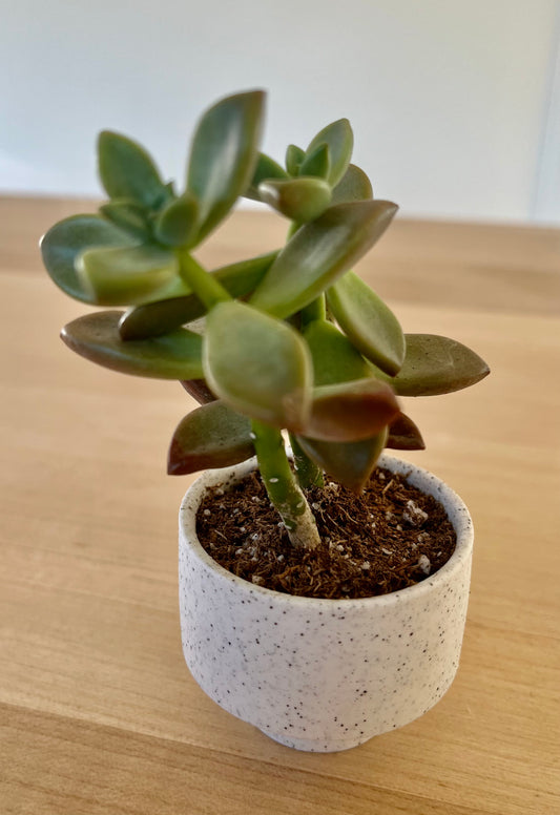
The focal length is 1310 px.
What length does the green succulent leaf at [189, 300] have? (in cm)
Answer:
4.5
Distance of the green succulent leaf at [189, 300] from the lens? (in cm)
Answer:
34.1
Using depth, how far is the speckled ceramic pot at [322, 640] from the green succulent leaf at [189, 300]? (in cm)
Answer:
10.0
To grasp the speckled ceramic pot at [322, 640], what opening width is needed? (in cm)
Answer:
8.7
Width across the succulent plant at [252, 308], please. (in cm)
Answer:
10.7
